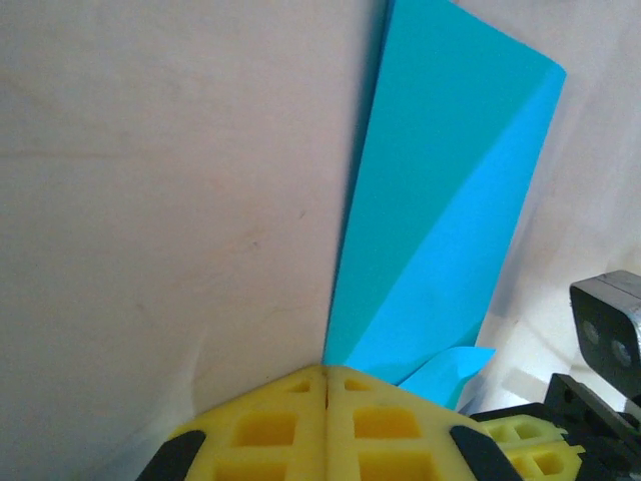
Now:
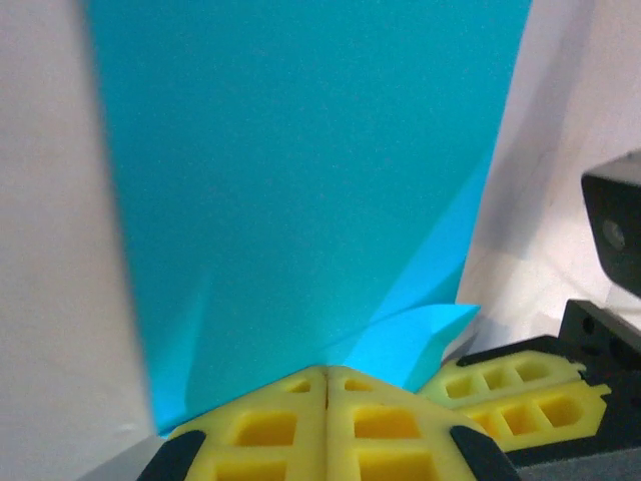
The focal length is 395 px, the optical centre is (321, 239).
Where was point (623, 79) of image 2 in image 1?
[592, 190]
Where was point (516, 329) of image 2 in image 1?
[505, 385]
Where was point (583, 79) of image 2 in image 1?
[565, 198]
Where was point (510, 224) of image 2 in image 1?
[510, 306]
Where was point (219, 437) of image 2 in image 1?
on the gripper
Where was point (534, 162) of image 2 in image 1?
[530, 261]
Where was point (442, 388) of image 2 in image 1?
hidden
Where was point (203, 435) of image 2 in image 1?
on the gripper
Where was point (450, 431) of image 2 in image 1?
on the gripper
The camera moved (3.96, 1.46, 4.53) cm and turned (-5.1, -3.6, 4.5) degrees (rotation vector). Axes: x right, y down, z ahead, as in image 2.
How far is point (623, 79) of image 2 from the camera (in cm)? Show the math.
In image 1: (592, 190)
Lens distortion: small
With the camera's turn undone = (592, 190) rotated by (5.1, 3.6, -4.5) degrees = (629, 127)
Shift in y = 127 - 79 = 48 px
Pixels from centre = 127 - 239 = -112 px
Depth = (focal length * move down - pixels from centre * move ahead) / shift = (395 * 1.46 - (-112) * 4.53) / 48 = (576.7 - (-507.36)) / 48 = 1084.06 / 48 = 22.6 cm
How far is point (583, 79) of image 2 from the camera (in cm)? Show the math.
In image 1: (565, 198)
Lens distortion: small
With the camera's turn undone = (565, 198) rotated by (5.1, 3.6, -4.5) degrees = (599, 138)
Shift in y = 138 - 79 = 59 px
Pixels from centre = 138 - 239 = -101 px
Depth = (focal length * move down - pixels from centre * move ahead) / shift = (395 * 1.46 - (-101) * 4.53) / 59 = (576.7 - (-457.53)) / 59 = 1034.23 / 59 = 17.5 cm
